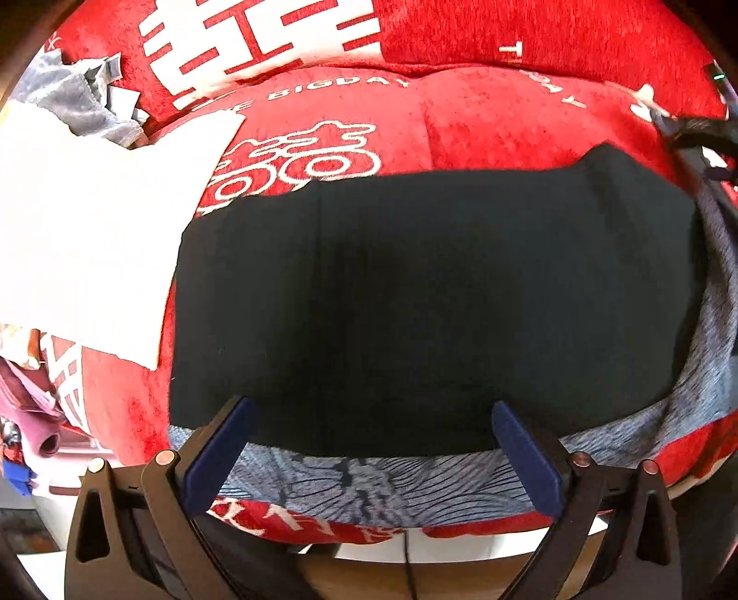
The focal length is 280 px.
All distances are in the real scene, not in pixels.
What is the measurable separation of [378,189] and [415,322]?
76 millimetres

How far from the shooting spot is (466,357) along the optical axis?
0.396ft

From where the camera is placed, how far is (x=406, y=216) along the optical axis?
139mm

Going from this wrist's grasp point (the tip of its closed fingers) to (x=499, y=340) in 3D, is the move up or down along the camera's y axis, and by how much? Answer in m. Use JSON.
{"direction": "up", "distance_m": 0.023}

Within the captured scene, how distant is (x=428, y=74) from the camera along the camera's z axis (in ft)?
0.976

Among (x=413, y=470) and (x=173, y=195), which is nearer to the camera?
(x=413, y=470)

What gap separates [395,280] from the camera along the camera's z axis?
13.1 cm

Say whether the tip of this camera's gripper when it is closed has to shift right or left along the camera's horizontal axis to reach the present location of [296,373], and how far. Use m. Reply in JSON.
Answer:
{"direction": "left", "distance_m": 0.034}

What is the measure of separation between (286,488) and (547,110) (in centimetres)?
38.4

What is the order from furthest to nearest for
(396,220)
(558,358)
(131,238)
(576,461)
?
(131,238) > (396,220) > (558,358) > (576,461)

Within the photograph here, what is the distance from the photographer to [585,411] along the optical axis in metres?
0.104

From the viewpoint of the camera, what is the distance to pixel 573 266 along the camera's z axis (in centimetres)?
12.1

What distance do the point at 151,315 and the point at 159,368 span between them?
0.135 ft

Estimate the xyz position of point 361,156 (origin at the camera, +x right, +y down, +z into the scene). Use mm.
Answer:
(-8, -129, 206)

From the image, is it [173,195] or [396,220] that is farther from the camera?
[173,195]

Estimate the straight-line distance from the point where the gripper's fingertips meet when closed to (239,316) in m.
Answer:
0.075

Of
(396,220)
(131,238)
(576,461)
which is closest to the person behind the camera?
(576,461)

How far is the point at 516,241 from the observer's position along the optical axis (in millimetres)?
130

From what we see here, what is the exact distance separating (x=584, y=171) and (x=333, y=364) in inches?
7.84

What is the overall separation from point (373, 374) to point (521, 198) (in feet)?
0.411

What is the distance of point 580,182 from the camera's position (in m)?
0.132

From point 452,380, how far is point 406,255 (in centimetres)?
6.2

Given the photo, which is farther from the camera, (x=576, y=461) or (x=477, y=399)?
(x=477, y=399)

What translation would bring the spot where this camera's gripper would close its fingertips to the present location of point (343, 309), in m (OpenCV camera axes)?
(-0.013, -0.037, 0.000)

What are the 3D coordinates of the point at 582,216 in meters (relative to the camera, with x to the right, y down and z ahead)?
(0.124, -0.058, 0.127)

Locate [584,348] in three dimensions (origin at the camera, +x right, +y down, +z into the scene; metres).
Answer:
(0.105, 0.016, 0.111)

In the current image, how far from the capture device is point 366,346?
12.6 centimetres
